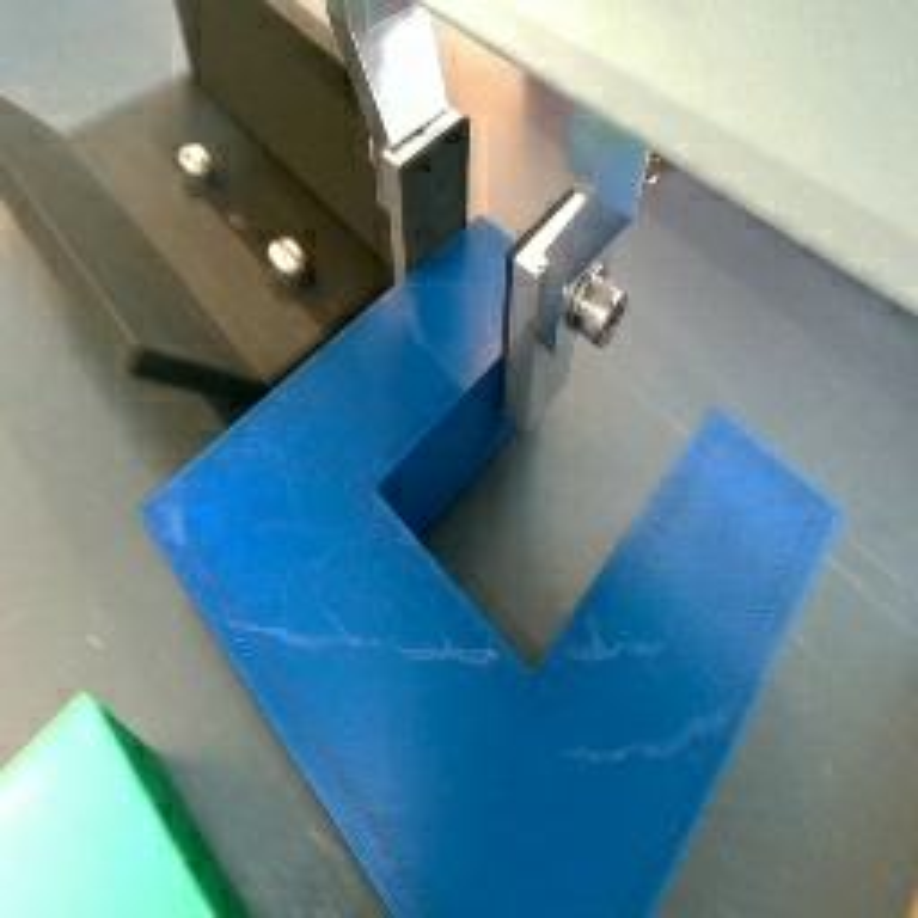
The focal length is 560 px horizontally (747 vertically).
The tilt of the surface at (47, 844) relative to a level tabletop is 1°.
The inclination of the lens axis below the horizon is 55°.
